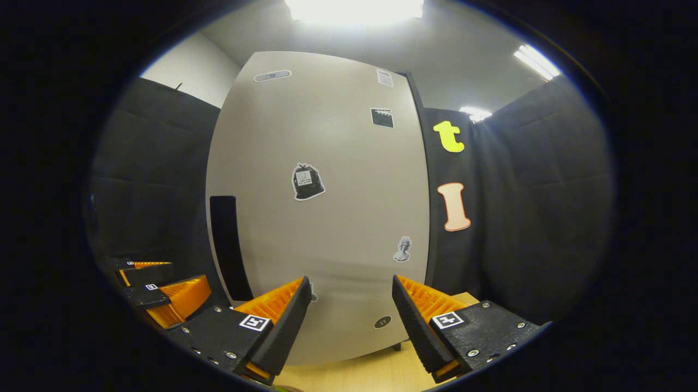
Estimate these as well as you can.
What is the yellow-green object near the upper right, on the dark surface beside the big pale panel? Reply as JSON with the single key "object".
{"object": "letter t"}
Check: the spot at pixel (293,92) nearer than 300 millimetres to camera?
Yes.
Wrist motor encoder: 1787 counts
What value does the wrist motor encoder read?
1787 counts
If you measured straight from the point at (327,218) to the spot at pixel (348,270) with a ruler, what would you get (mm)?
90 millimetres.
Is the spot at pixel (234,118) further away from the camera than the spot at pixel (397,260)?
No.
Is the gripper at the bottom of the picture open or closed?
It is open
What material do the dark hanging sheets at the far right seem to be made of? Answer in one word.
Fabric
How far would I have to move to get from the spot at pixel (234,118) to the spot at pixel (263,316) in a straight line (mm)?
248 millimetres.
